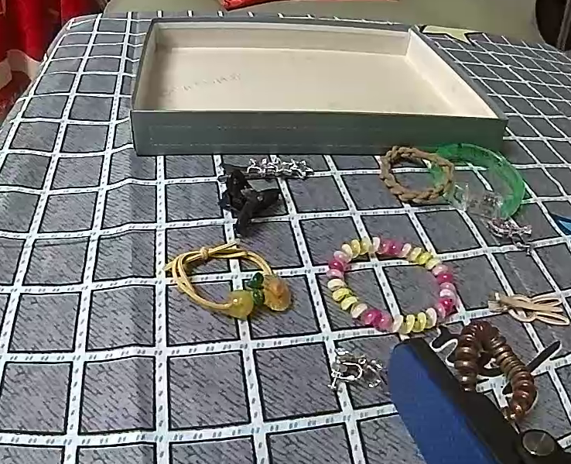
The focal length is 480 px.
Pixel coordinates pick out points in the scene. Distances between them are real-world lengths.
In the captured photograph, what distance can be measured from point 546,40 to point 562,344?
1937 mm

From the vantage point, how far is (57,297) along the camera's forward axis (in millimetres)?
224

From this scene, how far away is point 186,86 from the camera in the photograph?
0.398 metres

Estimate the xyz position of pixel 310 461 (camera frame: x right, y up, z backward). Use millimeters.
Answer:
(14, -92, -179)

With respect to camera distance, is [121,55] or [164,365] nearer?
[164,365]

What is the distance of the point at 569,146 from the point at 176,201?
1.239 feet

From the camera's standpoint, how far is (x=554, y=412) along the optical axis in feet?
0.664

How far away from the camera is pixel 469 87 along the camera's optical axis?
40.3 cm

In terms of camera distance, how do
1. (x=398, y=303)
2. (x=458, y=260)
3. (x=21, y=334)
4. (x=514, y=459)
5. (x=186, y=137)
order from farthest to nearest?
(x=186, y=137)
(x=458, y=260)
(x=398, y=303)
(x=21, y=334)
(x=514, y=459)

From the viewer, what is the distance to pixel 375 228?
289mm

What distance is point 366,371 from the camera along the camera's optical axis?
21.4 cm

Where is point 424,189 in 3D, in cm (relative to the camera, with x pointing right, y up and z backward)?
(9.8, 2.8, -32.4)

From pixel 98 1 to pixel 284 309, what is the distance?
3.006 ft

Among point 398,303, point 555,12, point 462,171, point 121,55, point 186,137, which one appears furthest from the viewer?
point 555,12

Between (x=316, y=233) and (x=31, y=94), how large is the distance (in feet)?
0.914

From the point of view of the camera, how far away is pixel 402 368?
0.109 metres

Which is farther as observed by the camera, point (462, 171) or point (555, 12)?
point (555, 12)

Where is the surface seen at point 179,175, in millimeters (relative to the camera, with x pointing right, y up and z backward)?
(-70, 37, -308)

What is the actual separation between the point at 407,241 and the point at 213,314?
127mm

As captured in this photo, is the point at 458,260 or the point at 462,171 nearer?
the point at 458,260

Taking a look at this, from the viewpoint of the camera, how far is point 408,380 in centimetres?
10.6

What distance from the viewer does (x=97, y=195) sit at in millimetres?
287

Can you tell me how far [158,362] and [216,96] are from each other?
250 millimetres
